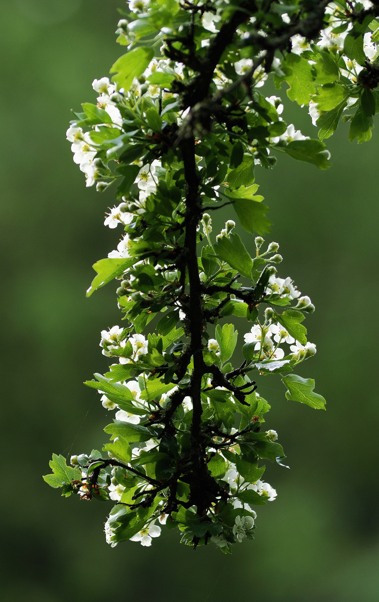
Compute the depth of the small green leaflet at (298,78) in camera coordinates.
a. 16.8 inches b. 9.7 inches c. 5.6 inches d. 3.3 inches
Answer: a
